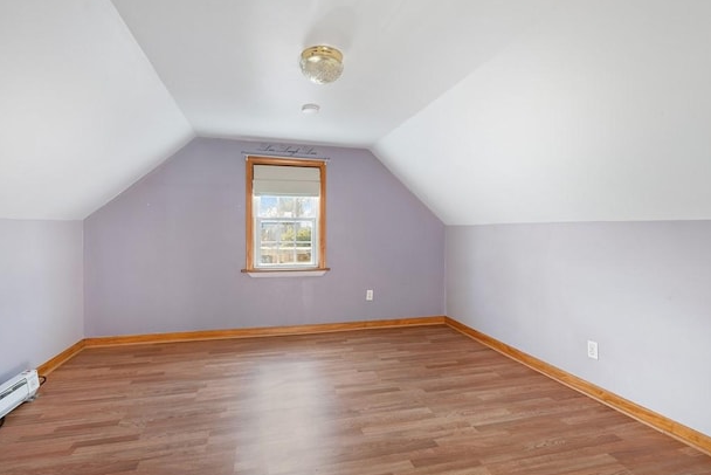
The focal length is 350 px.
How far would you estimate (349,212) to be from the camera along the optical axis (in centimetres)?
418

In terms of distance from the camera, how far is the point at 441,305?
14.7ft

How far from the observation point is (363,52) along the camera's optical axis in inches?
77.8

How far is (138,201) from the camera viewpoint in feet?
11.8

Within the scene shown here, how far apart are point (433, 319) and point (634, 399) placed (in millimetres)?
2328

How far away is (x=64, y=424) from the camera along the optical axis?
6.90 feet

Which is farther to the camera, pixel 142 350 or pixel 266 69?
pixel 142 350

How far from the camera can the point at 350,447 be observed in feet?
6.27

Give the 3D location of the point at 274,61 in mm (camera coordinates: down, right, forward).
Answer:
(-1041, -482, 2095)

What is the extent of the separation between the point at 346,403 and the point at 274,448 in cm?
62

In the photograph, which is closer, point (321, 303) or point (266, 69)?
point (266, 69)

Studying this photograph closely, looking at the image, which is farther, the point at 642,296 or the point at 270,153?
the point at 270,153

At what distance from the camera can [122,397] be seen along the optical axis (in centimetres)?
246

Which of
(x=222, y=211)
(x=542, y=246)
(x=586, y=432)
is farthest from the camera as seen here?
(x=222, y=211)

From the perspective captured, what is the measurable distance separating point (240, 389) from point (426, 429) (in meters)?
1.37

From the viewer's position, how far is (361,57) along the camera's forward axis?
2044 millimetres

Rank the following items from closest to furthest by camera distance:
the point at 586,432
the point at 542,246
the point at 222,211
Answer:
the point at 586,432 → the point at 542,246 → the point at 222,211

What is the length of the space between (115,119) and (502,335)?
3661 mm

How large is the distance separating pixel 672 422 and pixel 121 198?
4670 mm

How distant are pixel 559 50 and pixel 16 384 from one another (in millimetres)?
3671

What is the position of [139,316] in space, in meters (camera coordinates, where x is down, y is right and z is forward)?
(0.80, -2.20, 3.60)

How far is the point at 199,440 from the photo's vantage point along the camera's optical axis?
1.97 m

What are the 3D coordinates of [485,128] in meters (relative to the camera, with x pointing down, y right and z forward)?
(-0.77, 0.92, 2.50)
